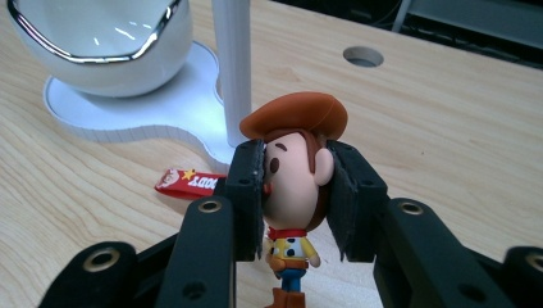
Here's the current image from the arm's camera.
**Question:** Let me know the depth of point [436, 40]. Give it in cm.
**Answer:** 172.8 centimetres or so.

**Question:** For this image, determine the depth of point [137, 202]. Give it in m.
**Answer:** It's about 0.202 metres away.

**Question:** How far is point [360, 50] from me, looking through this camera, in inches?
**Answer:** 14.1 inches, roughly.

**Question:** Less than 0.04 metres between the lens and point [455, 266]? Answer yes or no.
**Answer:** No.

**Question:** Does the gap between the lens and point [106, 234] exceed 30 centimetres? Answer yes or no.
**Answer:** No.

